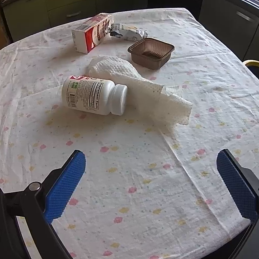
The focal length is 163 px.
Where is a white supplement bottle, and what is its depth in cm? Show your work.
Position in the image: (94, 99)
Edge pixels: (91, 113), (96, 77)
Span in the image = sqrt((96 - 91)^2 + (113 - 77)^2) = 36 px
Actual span: about 4.5 cm
Depth = focal length * actual span / span in the image = 163 * 4.5 / 36 = 20.4 cm
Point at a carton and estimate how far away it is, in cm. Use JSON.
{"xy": [91, 35], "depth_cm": 29.1}
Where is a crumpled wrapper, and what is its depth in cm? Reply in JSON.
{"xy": [128, 33], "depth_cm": 32.4}
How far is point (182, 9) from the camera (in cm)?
46.4
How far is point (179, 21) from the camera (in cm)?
43.7
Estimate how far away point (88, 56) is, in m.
0.30
